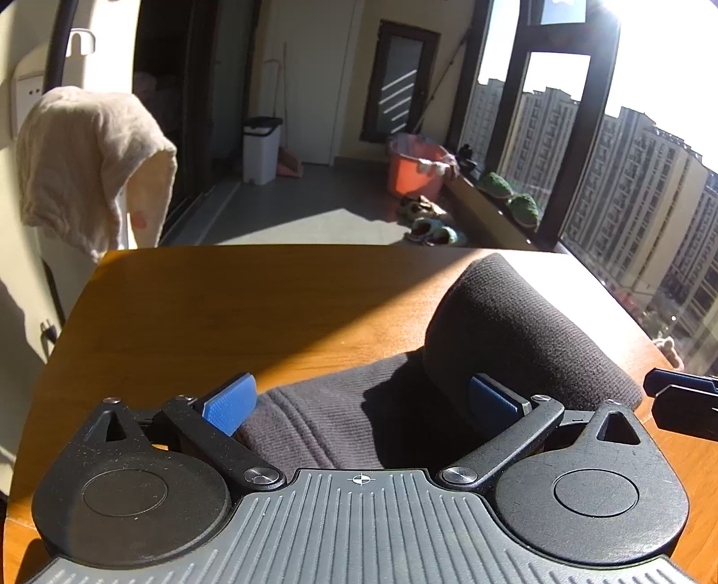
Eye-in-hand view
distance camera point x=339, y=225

1598 mm from the camera.

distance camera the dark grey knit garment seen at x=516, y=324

156 mm from the camera.

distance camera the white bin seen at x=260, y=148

1742 mm from the camera.

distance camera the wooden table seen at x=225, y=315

234 mm from the camera.

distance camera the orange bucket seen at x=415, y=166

1849 mm from the camera.

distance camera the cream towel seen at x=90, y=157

228 mm from the camera.

